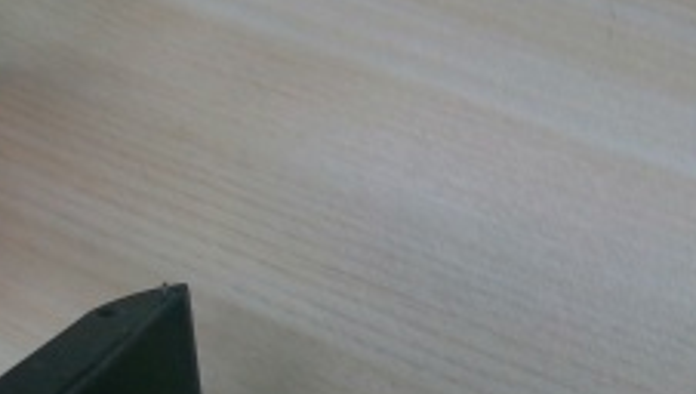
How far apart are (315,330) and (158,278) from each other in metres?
0.029

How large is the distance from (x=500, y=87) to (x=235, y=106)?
50 millimetres

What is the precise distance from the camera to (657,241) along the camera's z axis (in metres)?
0.106

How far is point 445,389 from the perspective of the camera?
0.099 metres

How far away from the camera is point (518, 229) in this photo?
0.111 m

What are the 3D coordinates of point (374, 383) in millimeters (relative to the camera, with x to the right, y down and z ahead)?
(4, 29, 102)

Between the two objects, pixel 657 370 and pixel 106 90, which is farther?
pixel 106 90

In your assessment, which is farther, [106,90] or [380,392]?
[106,90]

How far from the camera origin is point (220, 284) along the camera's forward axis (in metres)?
0.115

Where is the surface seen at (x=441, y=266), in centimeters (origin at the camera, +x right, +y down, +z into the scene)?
(1.6, 1.1, 11.0)

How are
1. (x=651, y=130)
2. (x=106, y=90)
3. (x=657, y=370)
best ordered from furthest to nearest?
(x=106, y=90) > (x=651, y=130) > (x=657, y=370)

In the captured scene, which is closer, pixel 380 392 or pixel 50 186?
pixel 380 392

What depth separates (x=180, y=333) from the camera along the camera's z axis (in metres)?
0.081

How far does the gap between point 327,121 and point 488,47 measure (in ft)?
0.114

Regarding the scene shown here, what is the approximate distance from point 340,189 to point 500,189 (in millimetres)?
28

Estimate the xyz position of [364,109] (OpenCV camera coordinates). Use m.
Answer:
(0.004, -0.016, 0.129)

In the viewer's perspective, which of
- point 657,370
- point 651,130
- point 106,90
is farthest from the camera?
point 106,90

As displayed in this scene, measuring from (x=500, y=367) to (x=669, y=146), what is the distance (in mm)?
52

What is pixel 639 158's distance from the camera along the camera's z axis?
114mm

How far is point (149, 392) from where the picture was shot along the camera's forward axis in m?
0.075

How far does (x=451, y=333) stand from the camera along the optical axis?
103mm

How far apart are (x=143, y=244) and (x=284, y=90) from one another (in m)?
0.039

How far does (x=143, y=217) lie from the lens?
0.124m
